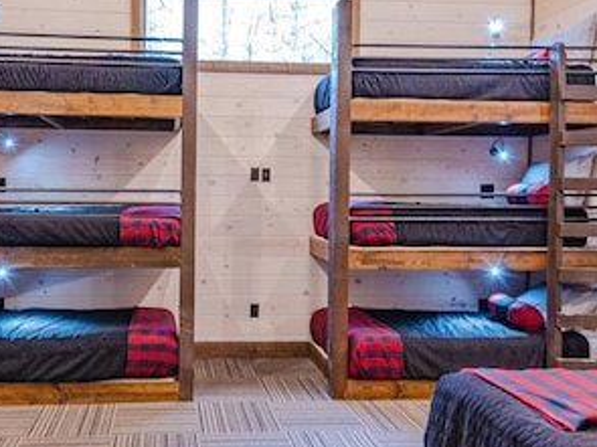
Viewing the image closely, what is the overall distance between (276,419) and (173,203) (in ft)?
5.72

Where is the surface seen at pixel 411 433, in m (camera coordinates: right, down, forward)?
(0.56, 1.07, 3.43)

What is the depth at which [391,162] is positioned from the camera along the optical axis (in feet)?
16.4

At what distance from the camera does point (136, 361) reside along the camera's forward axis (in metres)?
3.64

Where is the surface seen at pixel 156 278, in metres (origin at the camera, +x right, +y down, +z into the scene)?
(-1.06, 0.40, 4.64)

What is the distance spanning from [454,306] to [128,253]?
264 cm

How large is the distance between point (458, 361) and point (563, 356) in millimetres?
666

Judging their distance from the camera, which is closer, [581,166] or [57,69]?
[57,69]

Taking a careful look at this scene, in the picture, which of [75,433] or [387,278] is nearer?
[75,433]

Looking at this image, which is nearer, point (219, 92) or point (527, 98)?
point (527, 98)

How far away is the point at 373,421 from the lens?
3579 millimetres

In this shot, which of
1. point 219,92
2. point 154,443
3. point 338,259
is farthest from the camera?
point 219,92

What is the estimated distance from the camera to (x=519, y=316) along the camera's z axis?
168 inches

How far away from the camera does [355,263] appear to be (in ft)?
12.8

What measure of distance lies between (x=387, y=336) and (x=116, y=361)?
5.34 ft

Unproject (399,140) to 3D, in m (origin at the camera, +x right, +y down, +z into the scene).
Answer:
(0.74, -0.64, 4.97)

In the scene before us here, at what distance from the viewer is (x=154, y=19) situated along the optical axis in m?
4.58

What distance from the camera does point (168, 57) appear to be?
3940 mm

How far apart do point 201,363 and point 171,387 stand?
919mm

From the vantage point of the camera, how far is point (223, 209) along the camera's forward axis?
15.6 ft

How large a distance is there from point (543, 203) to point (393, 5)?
186 cm

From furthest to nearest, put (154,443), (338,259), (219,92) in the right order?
(219,92), (338,259), (154,443)

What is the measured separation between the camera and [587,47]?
3968 millimetres
